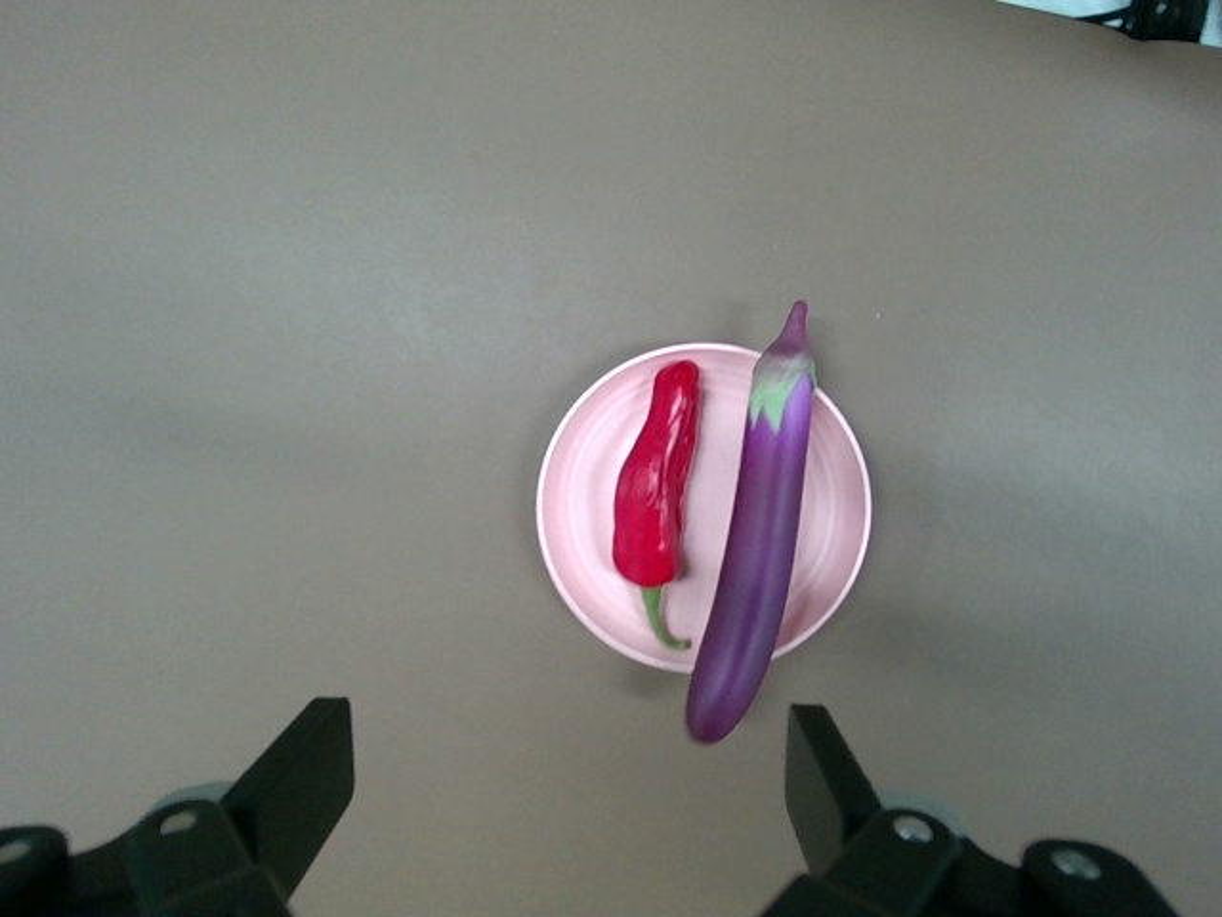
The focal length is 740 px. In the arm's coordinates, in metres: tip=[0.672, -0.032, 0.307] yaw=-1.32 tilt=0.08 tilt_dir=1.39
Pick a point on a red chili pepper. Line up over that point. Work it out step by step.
Red chili pepper: at (653, 501)
Where the gripper would land: (635, 547)
Error right in the picture ≈ 0.012 m
Error up in the picture ≈ 0.027 m
Picture right, in the arm's axes = (cos(yaw), sin(yaw)) = (cos(-1.32), sin(-1.32)) = (0.248, -0.969)
Picture up, in the arm's axes = (-sin(yaw), cos(yaw)) = (0.969, 0.248)
Move = error right · picture right + error up · picture up = 0.012 · (0.248, -0.969) + 0.027 · (0.969, 0.248) = (0.029, -0.005) m
Target = tip + move = (0.672, -0.032) + (0.029, -0.005) = (0.701, -0.037) m
Length of the move = √(0.029² + (-0.005)²) = 0.029 m
Lined up before the move (within 0.02 m)? 0.029 ≥ 0.02, so no
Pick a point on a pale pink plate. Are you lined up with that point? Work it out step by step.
Pale pink plate: at (575, 497)
Where the gripper would land: (635, 547)
Error right in the picture ≈ -0.037 m
Error up in the picture ≈ 0.027 m
Picture right, in the arm's axes = (cos(yaw), sin(yaw)) = (cos(-1.32), sin(-1.32)) = (0.248, -0.969)
Picture up, in the arm's axes = (-sin(yaw), cos(yaw)) = (0.969, 0.248)
Move = error right · picture right + error up · picture up = -0.037 · (0.248, -0.969) + 0.027 · (0.969, 0.248) = (0.017, 0.043) m
Target = tip + move = (0.672, -0.032) + (0.017, 0.043) = (0.689, 0.011) m
Length of the move = √(0.017² + 0.043²) = 0.046 m
Lined up (within 0.02 m)? 0.046 ≥ 0.02, so no
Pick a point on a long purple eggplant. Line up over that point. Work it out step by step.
Long purple eggplant: at (762, 537)
Where the gripper would land: (635, 547)
Error right in the picture ≈ 0.071 m
Error up in the picture ≈ 0.009 m
Picture right, in the arm's axes = (cos(yaw), sin(yaw)) = (cos(-1.32), sin(-1.32)) = (0.248, -0.969)
Picture up, in the arm's axes = (-sin(yaw), cos(yaw)) = (0.969, 0.248)
Move = error right · picture right + error up · picture up = 0.071 · (0.248, -0.969) + 0.009 · (0.969, 0.248) = (0.026, -0.067) m
Target = tip + move = (0.672, -0.032) + (0.026, -0.067) = (0.698, -0.099) m
Length of the move = √(0.026² + (-0.067)²) = 0.072 m
Lined up before the move (within 0.02 m)? 0.072 ≥ 0.02, so no
